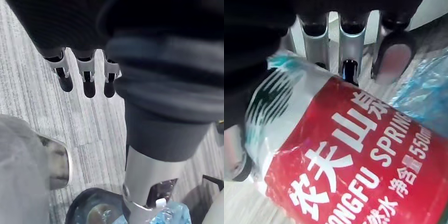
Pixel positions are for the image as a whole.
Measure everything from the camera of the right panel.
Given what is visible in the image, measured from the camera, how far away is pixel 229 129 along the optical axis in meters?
0.065

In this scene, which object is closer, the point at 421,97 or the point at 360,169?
the point at 360,169

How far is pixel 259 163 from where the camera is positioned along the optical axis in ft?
0.252

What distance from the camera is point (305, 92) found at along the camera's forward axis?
0.076 metres

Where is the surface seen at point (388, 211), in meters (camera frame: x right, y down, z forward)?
(0.017, 0.032, 0.062)

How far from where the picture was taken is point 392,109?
0.085 metres

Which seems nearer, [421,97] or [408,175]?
[408,175]

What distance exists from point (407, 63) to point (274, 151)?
0.081 meters

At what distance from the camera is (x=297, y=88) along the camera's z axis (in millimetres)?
77

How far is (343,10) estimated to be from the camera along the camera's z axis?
0.064m

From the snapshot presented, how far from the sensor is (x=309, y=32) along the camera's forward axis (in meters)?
0.110

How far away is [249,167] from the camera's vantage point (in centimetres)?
8.5

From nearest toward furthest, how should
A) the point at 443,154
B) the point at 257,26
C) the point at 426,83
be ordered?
1. the point at 257,26
2. the point at 443,154
3. the point at 426,83

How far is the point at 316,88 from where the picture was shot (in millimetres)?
78

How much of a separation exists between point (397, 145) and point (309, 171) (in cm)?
3.4

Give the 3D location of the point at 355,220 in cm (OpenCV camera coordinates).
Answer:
(0.6, 3.6, 6.3)

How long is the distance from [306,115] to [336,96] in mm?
15

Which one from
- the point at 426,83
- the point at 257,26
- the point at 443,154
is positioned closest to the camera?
the point at 257,26

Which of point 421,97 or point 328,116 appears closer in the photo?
point 328,116

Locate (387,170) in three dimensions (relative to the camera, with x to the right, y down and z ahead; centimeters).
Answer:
(1.8, 2.0, 6.5)

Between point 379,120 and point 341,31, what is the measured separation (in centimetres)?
6.9
